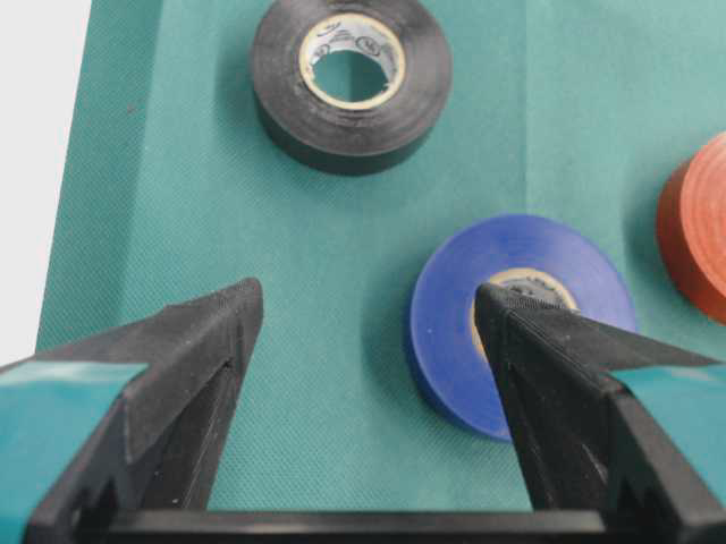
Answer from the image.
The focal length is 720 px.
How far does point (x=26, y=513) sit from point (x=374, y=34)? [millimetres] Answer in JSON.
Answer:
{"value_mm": 214}
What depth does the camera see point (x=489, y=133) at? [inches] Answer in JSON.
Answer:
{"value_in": 10.5}
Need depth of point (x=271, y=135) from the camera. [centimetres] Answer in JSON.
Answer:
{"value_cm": 25.1}
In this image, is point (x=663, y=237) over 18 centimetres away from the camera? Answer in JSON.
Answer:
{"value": true}
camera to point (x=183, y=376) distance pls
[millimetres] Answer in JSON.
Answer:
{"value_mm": 114}
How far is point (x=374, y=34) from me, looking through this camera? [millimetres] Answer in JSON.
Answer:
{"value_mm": 257}
